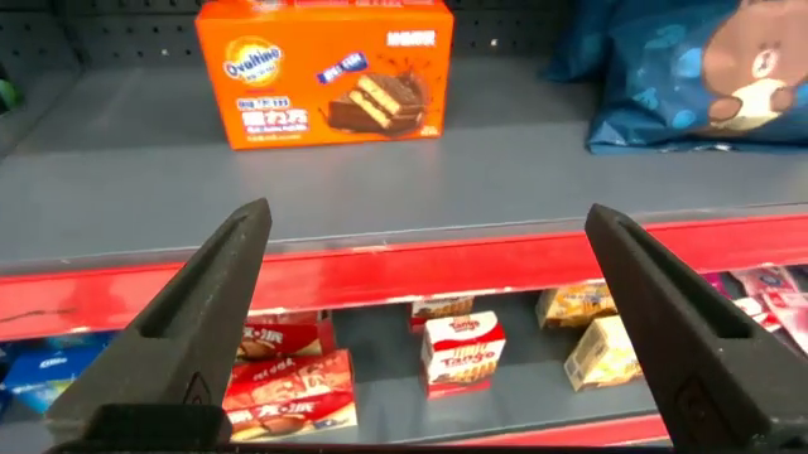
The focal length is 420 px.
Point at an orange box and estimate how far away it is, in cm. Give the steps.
Location: (330, 67)
Opposite edges: (210, 75), (447, 75)
Apparent size = 447 - 210 = 237 px
Physical size ≈ 17.9 cm
Distance from the camera = focal length × physical size / apparent size = 420 × 17.9 / 237 = 31.7 cm
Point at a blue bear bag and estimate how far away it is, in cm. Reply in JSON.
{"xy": [705, 90], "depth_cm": 32.8}
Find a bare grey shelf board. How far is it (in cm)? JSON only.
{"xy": [124, 177], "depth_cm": 31.7}
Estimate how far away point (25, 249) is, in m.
0.259
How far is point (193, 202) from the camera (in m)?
0.298
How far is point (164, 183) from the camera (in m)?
0.313
